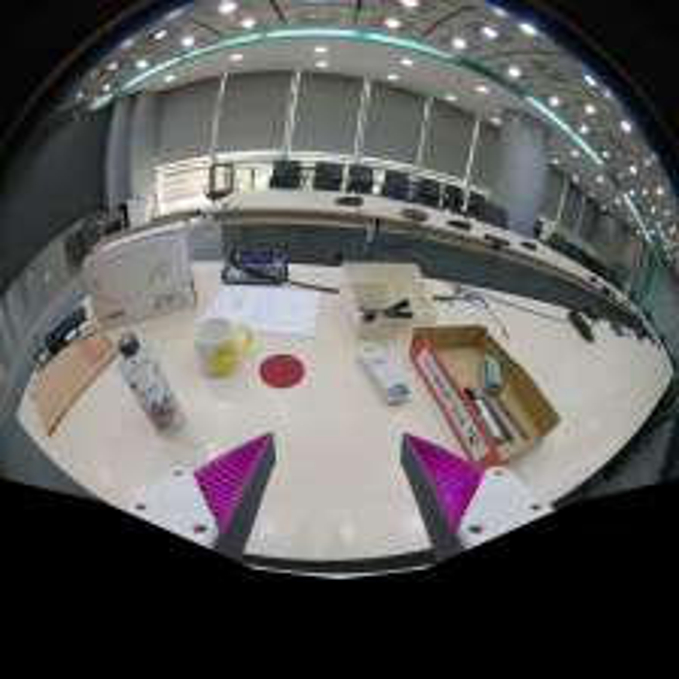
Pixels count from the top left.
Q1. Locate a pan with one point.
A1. I'd need a view that shows the pan, and this one doesn't.

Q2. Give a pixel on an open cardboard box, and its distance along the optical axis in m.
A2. (486,389), 0.513 m

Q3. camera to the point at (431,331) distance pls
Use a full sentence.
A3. Seen from the camera, the point at (431,331) lies at a depth of 0.583 m.

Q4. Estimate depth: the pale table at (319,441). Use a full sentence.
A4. In this image, the depth of the pale table at (319,441) is roughly 0.408 m.

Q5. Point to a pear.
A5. No pear in view, so I can't say.

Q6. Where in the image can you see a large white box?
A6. (140,274)

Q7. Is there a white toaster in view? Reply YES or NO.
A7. NO

